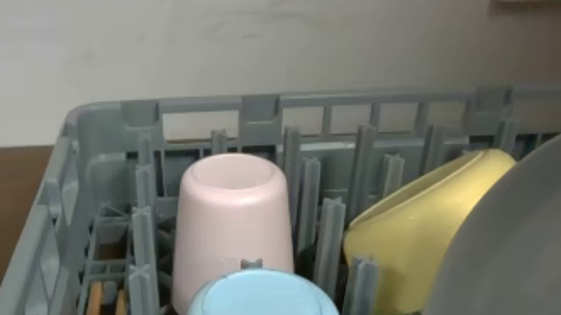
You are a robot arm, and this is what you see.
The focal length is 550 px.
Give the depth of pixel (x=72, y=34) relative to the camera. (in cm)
54.9 cm
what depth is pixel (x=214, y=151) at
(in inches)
16.5 in
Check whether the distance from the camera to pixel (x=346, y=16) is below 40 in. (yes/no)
yes
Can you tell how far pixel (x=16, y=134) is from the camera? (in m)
0.577 m
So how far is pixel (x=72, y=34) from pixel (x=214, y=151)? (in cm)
24.2 cm
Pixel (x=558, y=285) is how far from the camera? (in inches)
8.8 in
